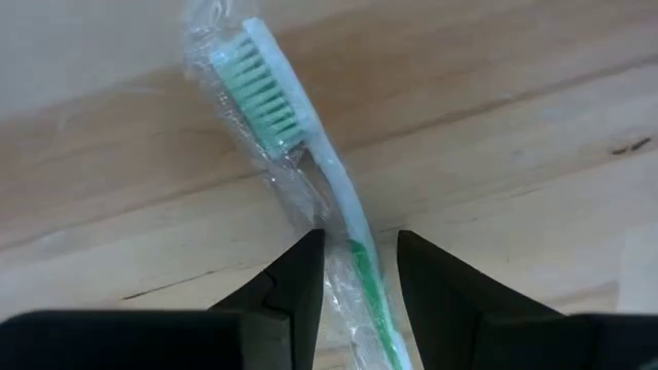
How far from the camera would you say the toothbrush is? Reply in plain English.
8.5 cm from the camera.
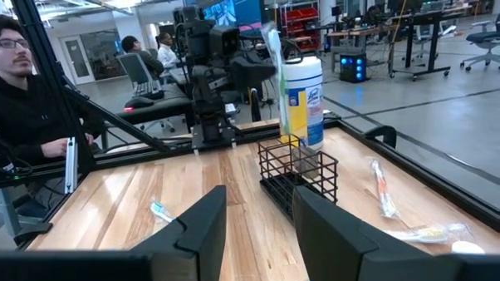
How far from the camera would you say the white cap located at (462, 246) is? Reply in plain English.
34.6 cm from the camera.
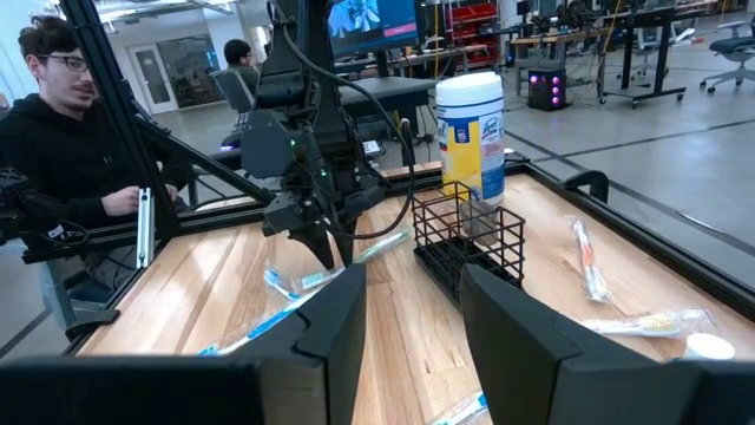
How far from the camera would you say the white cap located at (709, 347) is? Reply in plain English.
33.7 cm from the camera.
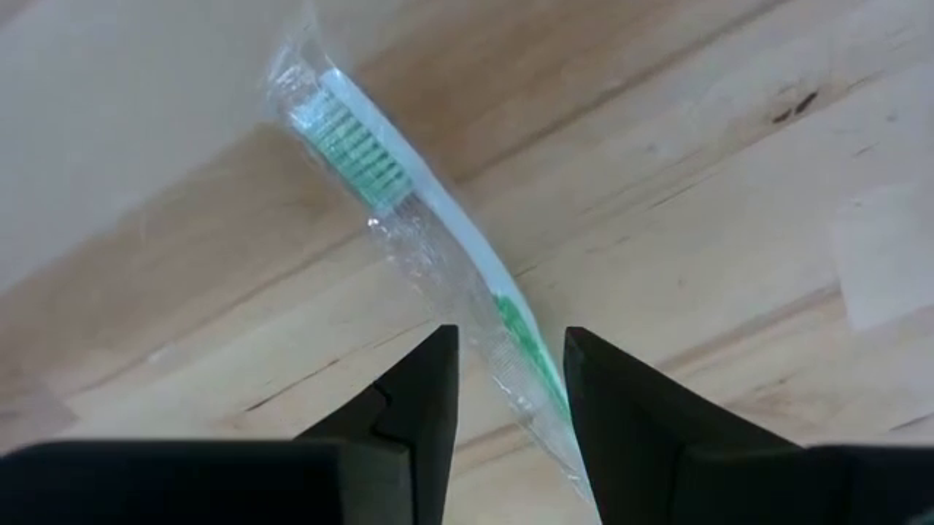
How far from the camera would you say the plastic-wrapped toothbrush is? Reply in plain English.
12.3 cm from the camera.
